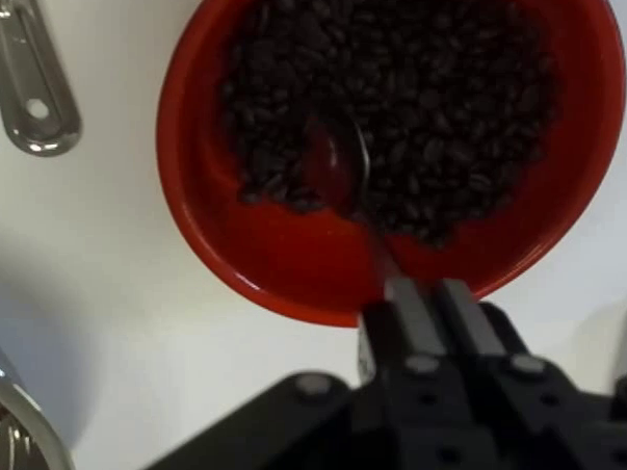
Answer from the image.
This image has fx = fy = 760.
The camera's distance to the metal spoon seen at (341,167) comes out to 27.4 centimeters.
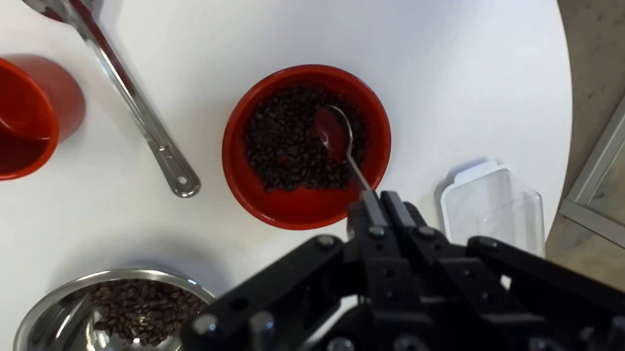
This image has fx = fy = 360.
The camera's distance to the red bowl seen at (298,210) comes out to 37.5 centimeters.
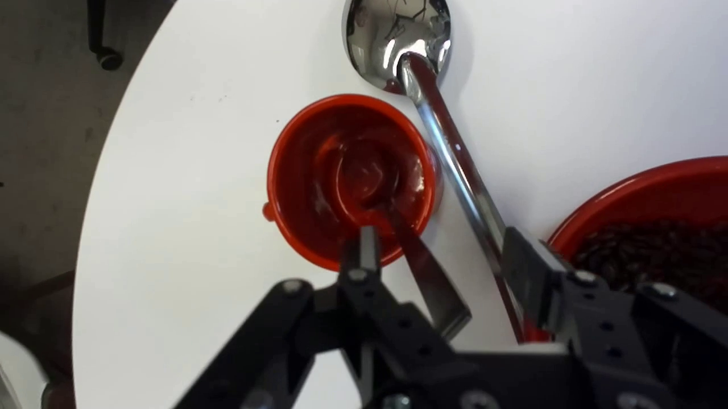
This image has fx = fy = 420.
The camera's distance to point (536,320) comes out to 13.8 centimeters.
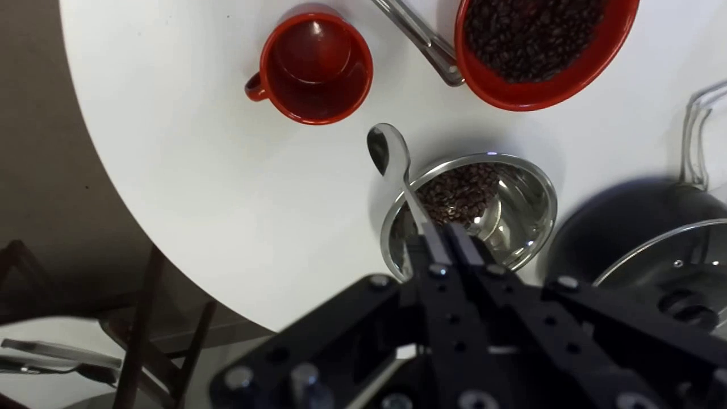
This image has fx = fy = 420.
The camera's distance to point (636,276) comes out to 47.0 centimeters.
